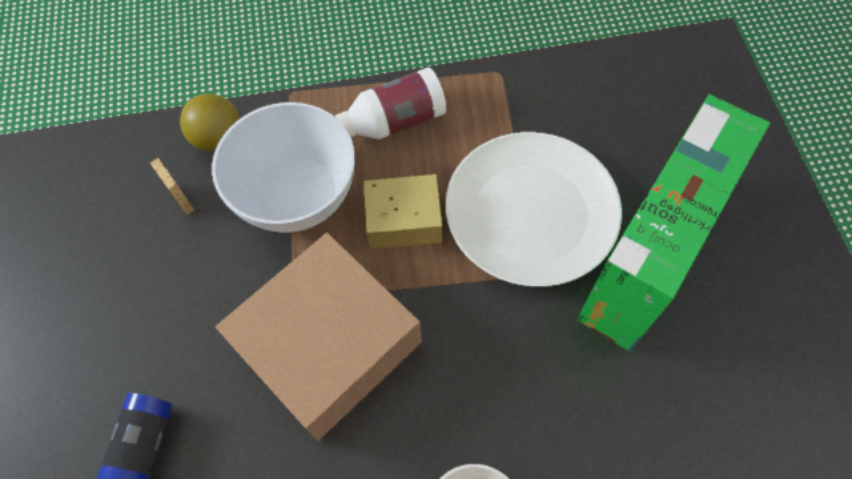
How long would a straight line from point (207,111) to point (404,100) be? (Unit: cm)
22.1
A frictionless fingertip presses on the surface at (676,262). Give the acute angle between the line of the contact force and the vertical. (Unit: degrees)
0
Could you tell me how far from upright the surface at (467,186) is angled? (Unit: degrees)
64
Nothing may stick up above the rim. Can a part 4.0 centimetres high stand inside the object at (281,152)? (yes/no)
yes
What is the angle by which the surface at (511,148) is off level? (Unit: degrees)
30
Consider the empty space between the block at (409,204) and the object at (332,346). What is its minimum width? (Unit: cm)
3.4
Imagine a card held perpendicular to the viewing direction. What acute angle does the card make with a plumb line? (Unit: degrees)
64
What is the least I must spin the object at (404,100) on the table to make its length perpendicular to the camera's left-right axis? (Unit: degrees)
68
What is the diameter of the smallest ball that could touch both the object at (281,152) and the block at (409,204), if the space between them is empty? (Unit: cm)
1.3
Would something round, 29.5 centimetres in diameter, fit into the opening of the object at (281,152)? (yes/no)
no
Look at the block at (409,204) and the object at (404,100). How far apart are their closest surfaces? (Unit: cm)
6.7
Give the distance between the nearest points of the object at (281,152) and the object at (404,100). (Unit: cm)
1.6
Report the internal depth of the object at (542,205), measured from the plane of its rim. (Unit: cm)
1.8
